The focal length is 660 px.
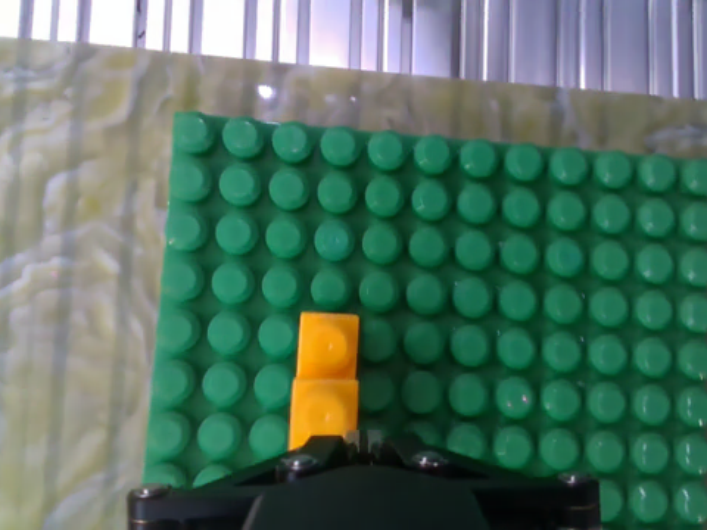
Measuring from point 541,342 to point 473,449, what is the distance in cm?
8.6

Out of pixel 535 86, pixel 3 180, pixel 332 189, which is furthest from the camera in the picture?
pixel 535 86

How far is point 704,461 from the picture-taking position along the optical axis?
445 mm

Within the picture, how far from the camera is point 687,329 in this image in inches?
18.04

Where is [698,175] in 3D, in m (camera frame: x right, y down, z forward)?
(0.246, -0.063, 0.467)

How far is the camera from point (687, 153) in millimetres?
531

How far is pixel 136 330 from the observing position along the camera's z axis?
0.483 m

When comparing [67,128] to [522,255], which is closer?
[522,255]

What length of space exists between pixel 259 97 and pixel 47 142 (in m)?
0.154

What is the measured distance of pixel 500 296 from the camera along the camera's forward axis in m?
0.448

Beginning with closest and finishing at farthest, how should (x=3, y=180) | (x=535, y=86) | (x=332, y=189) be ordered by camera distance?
(x=332, y=189) < (x=3, y=180) < (x=535, y=86)

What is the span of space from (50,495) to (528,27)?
497 millimetres

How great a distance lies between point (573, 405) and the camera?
0.442 m

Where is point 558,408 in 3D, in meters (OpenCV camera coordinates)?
(0.137, 0.096, 0.442)

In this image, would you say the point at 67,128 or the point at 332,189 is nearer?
the point at 332,189

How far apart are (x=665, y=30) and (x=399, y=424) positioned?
38.9 centimetres

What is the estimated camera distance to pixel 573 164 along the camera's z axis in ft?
1.497

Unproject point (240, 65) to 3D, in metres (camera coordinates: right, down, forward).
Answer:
(-0.084, -0.150, 0.502)

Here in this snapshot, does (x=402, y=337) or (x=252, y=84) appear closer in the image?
(x=402, y=337)

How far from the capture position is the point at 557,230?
45.7 centimetres

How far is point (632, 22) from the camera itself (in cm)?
53.9

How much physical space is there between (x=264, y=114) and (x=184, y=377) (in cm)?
20.3

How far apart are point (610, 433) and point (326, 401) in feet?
0.773
